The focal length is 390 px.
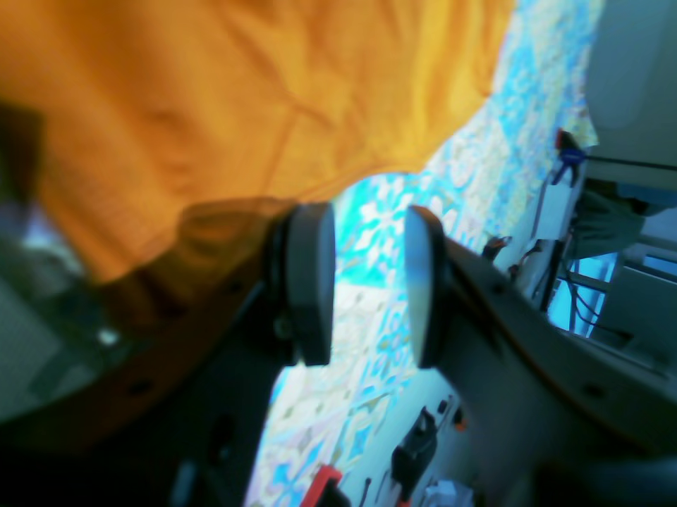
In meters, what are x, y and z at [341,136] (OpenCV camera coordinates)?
(0.002, -0.051, 0.170)

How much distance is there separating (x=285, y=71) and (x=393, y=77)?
3.00 inches

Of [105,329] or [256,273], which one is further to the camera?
[105,329]

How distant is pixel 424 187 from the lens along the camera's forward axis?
0.278 metres

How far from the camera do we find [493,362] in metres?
0.071

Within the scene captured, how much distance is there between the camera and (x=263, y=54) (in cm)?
12.4

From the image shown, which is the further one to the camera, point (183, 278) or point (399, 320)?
point (399, 320)

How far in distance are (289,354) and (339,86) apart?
105 mm

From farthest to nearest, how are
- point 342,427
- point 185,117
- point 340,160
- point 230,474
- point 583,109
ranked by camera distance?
point 583,109, point 342,427, point 340,160, point 185,117, point 230,474

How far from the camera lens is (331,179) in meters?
0.179

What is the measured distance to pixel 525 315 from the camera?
72mm

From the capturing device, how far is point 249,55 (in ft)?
0.395

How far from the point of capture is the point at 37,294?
10.5 centimetres

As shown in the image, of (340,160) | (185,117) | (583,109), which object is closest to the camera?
(185,117)

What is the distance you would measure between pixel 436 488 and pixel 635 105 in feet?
2.488

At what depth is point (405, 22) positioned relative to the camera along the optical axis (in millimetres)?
182

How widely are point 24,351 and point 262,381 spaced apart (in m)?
0.067

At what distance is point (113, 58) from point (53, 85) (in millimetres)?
15

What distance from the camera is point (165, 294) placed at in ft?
0.394

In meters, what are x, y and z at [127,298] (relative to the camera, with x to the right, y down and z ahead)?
(-0.061, 0.013, 0.117)

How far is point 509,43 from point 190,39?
31.2 centimetres

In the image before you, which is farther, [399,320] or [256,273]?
[399,320]

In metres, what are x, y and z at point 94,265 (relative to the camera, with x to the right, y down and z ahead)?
(-0.066, 0.003, 0.108)
